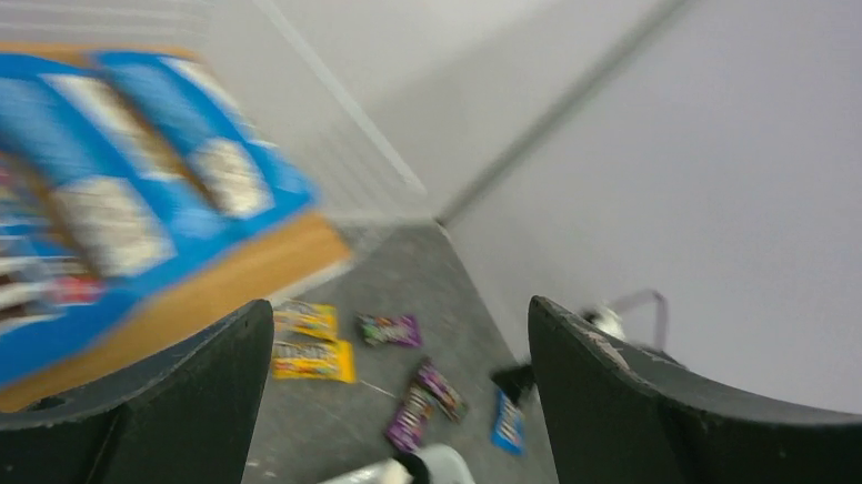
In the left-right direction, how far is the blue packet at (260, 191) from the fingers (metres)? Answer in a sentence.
The left/right gap between the gripper fingers and the blue packet at (260, 191) measures 0.079 m left.

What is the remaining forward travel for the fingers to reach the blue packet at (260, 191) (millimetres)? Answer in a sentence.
Ignoring sideways offset, the blue packet at (260, 191) is ahead of the fingertips along the tool axis by 117 mm.

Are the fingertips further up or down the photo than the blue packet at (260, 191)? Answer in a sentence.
The fingertips are further down in the photo.

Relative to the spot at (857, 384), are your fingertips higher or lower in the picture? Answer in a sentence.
In the picture, the fingertips appear higher than the spot at (857, 384).

